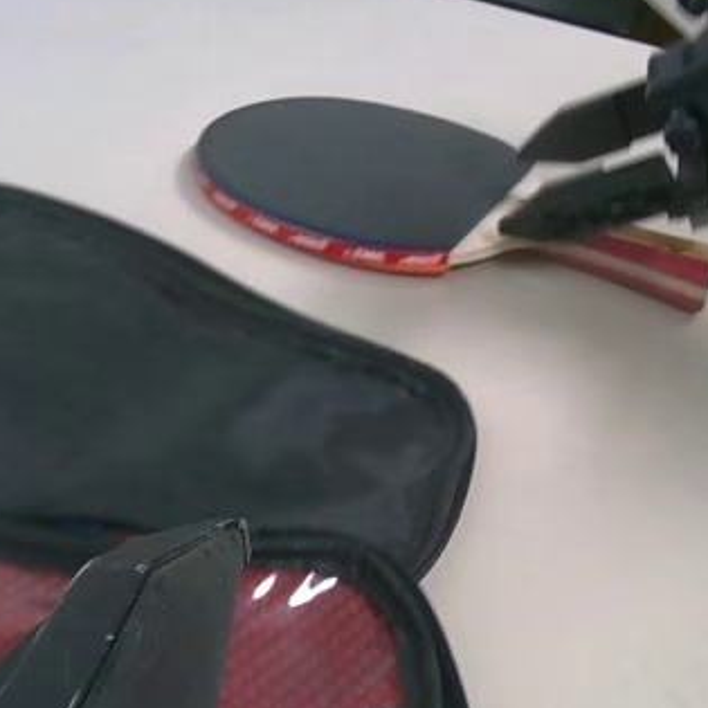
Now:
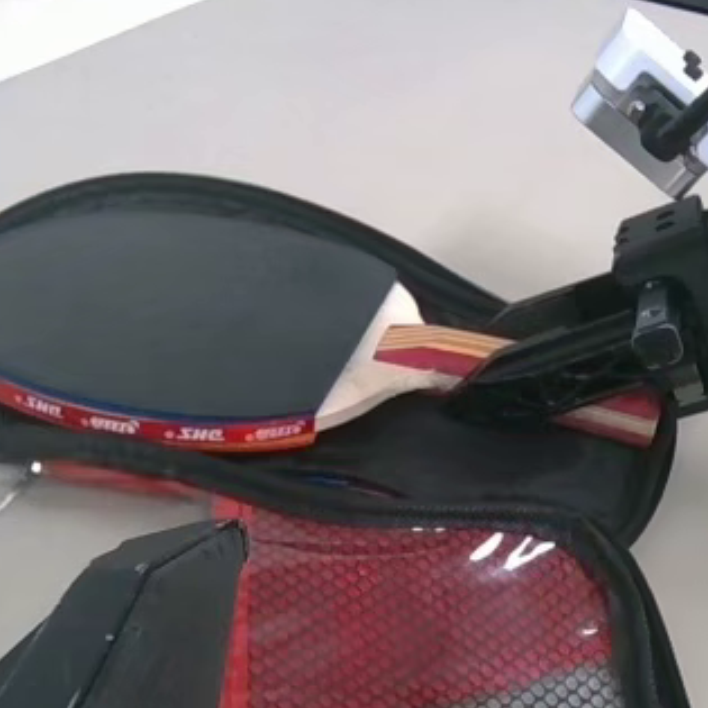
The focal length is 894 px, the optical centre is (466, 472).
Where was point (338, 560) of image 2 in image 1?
hidden
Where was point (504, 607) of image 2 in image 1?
[280, 657]
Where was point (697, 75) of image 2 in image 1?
moved
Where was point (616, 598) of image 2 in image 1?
[405, 636]
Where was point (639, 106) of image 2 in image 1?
moved
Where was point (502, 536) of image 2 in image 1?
[277, 575]
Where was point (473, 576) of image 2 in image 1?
[244, 624]
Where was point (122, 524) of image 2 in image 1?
out of view
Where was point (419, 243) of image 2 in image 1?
[205, 248]
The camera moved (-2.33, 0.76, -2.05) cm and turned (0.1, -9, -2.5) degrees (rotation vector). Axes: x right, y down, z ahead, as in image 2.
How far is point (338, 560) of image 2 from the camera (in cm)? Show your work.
In image 1: hidden, so can't triangulate
Estimated depth ~ 24.3 cm
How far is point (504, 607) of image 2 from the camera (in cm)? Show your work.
In image 1: (280, 657)
Lens distortion: small
Corrected for the turn = (280, 657) rotated by (-0.1, 9, 2.5) degrees = (415, 650)
Parallax in x = 415 - 504 = -89 px
Pixels from centre = 415 - 466 = -51 px
Depth = (focal length * move right - pixels from centre * move ahead) / parallax = (894 * (-2.33) - (-51) * (-2.05)) / (-89) = (-2083.02 - 104.55) / (-89) = -2187.57 / (-89) = 24.6 cm
